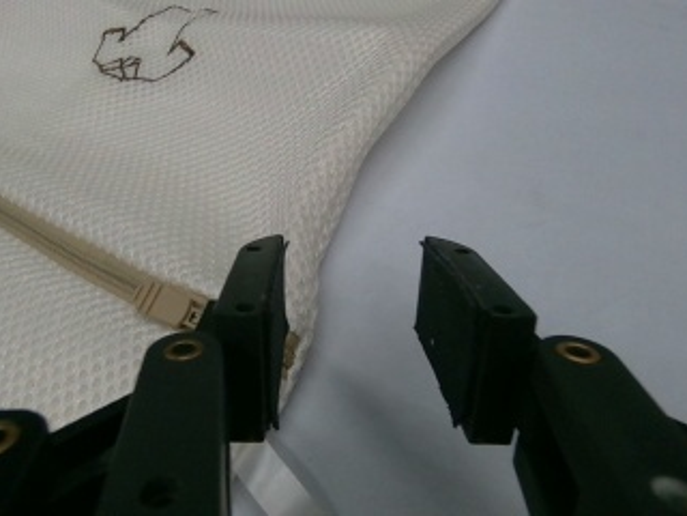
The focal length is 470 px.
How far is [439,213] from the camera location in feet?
0.545

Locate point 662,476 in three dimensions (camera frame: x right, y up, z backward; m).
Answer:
(0.033, -0.022, -0.050)

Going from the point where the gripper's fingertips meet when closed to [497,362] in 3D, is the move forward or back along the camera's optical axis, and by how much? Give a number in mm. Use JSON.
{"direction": "back", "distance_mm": 38}

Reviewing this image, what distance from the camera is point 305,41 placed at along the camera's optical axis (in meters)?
0.218

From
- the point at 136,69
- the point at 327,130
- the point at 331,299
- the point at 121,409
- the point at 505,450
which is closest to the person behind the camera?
the point at 121,409

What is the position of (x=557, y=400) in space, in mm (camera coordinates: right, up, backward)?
(28, -19, -62)

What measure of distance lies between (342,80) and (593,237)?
11.6 centimetres

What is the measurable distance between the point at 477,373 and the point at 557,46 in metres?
0.198

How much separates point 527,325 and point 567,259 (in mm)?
92

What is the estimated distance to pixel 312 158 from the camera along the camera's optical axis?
17.3 cm

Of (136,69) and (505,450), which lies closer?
(505,450)

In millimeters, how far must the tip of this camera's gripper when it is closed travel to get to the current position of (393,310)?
37

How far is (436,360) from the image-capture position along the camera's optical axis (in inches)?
3.65

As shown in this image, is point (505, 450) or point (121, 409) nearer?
point (121, 409)

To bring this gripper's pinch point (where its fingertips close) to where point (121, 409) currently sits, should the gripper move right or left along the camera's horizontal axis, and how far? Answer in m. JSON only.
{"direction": "left", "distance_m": 0.034}

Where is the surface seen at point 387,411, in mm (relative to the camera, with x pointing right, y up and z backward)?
(12, -42, -128)

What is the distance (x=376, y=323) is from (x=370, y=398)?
2.3 cm

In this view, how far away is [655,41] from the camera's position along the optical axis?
216 mm

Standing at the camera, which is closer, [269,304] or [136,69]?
[269,304]

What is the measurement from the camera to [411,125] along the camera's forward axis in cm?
19.2

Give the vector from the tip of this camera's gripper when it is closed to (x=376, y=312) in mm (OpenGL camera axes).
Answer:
(9, -10, -33)

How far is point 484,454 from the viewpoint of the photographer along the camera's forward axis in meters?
0.122

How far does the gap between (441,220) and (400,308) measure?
3.8 centimetres

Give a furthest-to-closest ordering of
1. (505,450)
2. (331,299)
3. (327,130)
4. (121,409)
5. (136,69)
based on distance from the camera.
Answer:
(136,69)
(327,130)
(331,299)
(505,450)
(121,409)

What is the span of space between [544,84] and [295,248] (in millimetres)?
136

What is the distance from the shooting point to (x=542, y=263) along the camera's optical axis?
0.503 feet

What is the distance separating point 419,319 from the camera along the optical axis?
10.6cm
